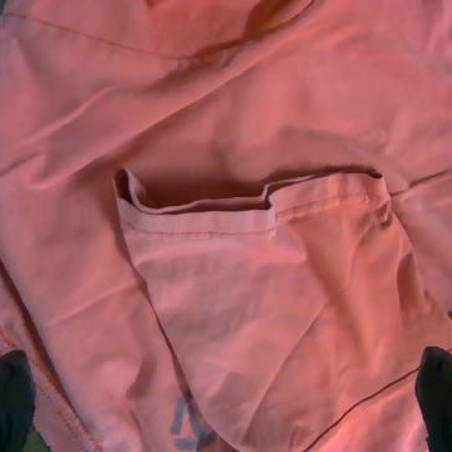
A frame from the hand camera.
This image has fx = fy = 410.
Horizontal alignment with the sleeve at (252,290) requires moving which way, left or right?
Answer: Right.
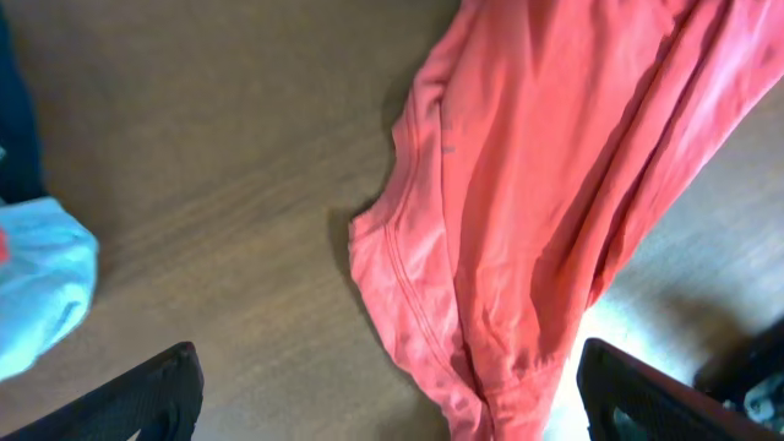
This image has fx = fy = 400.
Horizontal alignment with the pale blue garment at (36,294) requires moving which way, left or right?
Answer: Left.
